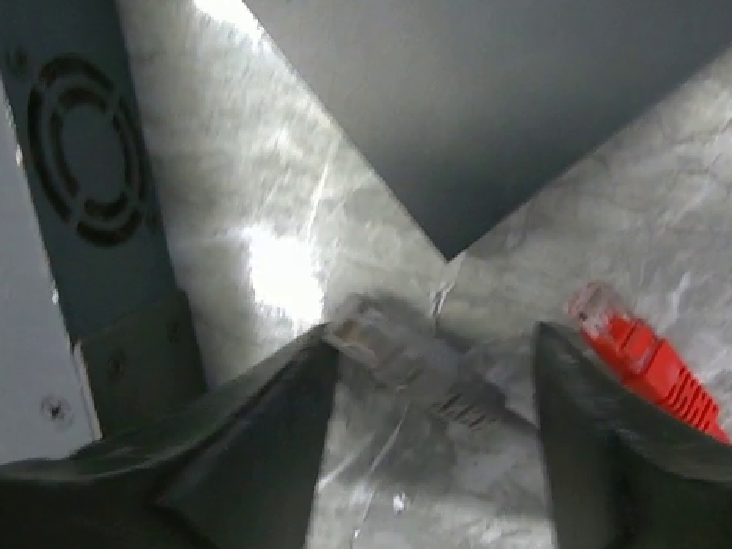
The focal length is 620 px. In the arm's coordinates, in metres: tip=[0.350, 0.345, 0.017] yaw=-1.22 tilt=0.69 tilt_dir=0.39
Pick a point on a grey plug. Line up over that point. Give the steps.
Grey plug: at (412, 362)
Spot straight below the gripper: (432, 340)
Error right in the picture ≈ -0.003 m
Error up in the picture ≈ 0.000 m
Picture right, in the arm's axes = (cos(yaw), sin(yaw)) = (cos(-1.22), sin(-1.22)) = (0.344, -0.939)
Picture up, in the arm's axes = (-sin(yaw), cos(yaw)) = (0.939, 0.344)
Move = error right × picture right + error up × picture up = -0.003 × (0.344, -0.939) + 0.000 × (0.939, 0.344) = (-0.001, 0.003) m
New position = tip + move = (0.350, 0.345) + (-0.001, 0.003) = (0.349, 0.348) m
Length of the move = √((-0.001)² + 0.003²) = 0.003 m
Lined up already (within 0.02 m)? 0.003 < 0.02, so yes
